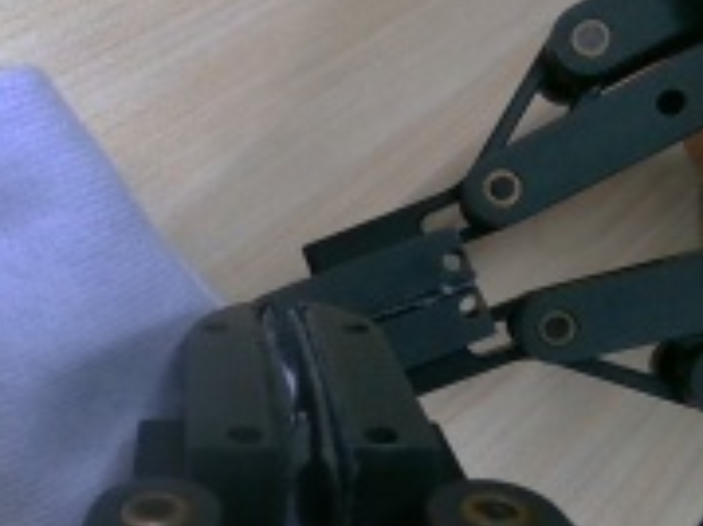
Input: What distance is point 359,421 from the camera at? Use centimetres.
Output: about 8.0cm
Input: Given point 378,119 and point 5,386, return the one closer to the camera.
Output: point 5,386
Input: Depth check: which is nearer the camera, point 602,484 or point 143,225?
Output: point 143,225
Input: Which has the larger distance to the camera, point 304,29 or point 520,166?
Output: point 304,29
Input: how far is it point 304,29 to point 602,484
Use centimetres.
Output: about 11.4cm
